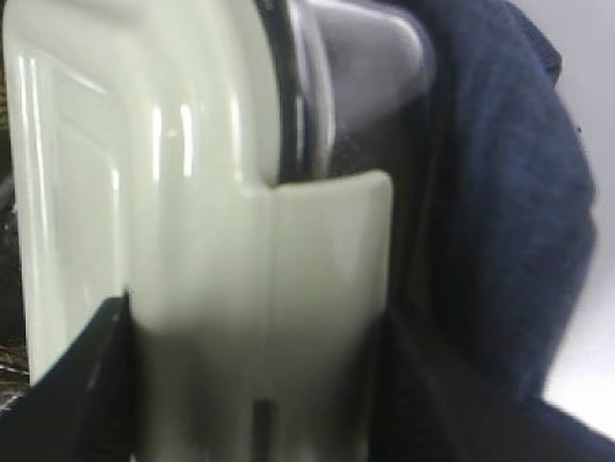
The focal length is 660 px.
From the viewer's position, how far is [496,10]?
11.9 centimetres

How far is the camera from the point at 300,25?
0.090 m

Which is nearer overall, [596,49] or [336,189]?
[336,189]

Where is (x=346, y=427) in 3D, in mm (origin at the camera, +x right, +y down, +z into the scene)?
(6, 32, 111)

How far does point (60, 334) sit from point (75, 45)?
6.9 cm

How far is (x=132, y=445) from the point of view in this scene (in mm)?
118

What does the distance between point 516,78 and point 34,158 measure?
94 millimetres

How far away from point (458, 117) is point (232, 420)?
0.066 m

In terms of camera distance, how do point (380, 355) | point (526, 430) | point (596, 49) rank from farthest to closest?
point (596, 49)
point (380, 355)
point (526, 430)

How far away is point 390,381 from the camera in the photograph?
11.1 cm

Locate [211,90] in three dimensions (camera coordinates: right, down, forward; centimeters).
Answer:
(-1.3, -1.9, 8.7)

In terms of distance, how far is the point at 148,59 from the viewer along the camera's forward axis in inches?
3.63

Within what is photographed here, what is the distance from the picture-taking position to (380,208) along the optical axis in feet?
0.326

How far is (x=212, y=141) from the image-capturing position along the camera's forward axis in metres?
0.088

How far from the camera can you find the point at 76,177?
0.390 ft

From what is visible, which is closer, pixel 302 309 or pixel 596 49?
pixel 302 309

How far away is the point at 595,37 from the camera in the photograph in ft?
0.740

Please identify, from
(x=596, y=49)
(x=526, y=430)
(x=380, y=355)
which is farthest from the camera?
(x=596, y=49)

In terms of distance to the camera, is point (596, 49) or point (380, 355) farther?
point (596, 49)

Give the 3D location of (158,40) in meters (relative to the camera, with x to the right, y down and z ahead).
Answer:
(-0.021, -0.027, 0.092)

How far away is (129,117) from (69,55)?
0.076ft

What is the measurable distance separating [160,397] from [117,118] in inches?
1.75

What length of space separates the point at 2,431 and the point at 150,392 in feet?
0.112
